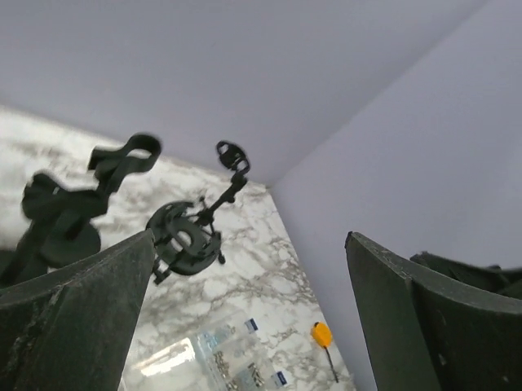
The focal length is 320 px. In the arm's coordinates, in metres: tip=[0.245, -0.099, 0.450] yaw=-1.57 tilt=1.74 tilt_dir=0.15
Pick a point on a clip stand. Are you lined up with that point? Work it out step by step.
Clip stand: pixel (188, 246)
Where the gripper would land, going straight down: below the picture
Gap right in the picture ≈ 0.062 m
Gap up in the picture ≈ 0.191 m
Picture right, in the arm's axes = (cos(yaw), sin(yaw)) = (cos(-1.57), sin(-1.57)) = (0.001, -1.000)
Picture up, in the arm's axes = (-sin(yaw), cos(yaw)) = (1.000, 0.001)
Move = gap right × picture right + gap up × picture up = 0.062 × (0.001, -1.000) + 0.191 × (1.000, 0.001) = (0.191, -0.062) m
Goal = tip + move = (0.245, -0.099) + (0.191, -0.062) = (0.436, -0.161) m
Length of the move = √(0.191² + (-0.062)²) = 0.201 m
Lined up (within 0.02 m)? 0.201 ≥ 0.02, so no
